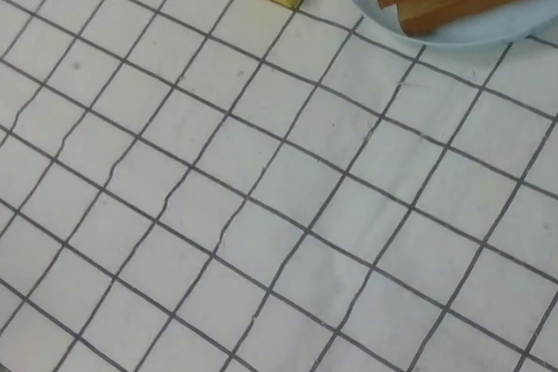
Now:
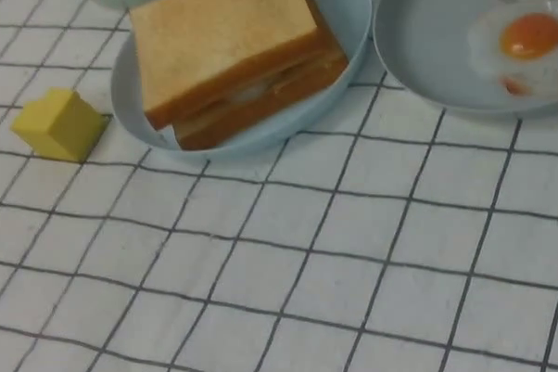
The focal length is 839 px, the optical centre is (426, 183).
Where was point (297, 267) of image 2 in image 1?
[505, 196]
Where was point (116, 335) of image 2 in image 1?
[321, 218]
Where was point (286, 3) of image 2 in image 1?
out of view
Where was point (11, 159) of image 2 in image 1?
out of view
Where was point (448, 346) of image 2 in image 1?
out of view
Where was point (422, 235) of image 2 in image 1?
out of view
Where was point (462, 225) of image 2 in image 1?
out of view
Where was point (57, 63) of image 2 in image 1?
out of view
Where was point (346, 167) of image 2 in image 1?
out of view
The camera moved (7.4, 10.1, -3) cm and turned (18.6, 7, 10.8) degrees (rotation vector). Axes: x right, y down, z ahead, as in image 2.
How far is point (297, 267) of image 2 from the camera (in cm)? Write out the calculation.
Same point in image 1: (505, 196)
Lens distortion: small
Without the rotation = (505, 196) rotated by (-18.6, -7, -10.8) degrees = (431, 471)
Parallax in y = 471 - 267 = 204 px
Pixels from centre = 471 - 183 = 288 px
Depth = (focal length · move down - pixels from centre · move ahead) / parallax = (839 · 10.1 - 288 · (-3)) / 204 = (8473.9 - (-864)) / 204 = 9337.9 / 204 = 45.8 cm
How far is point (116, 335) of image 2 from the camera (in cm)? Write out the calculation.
Same point in image 1: (321, 218)
Lens distortion: small
Without the rotation = (321, 218) rotated by (-18.6, -7, -10.8) degrees = (239, 540)
Parallax in y = 540 - 335 = 205 px
Pixels from centre = 540 - 183 = 357 px
Depth = (focal length · move down - pixels from centre · move ahead) / parallax = (839 · 10.1 - 357 · (-3)) / 205 = (8473.9 - (-1071)) / 205 = 9544.9 / 205 = 46.6 cm
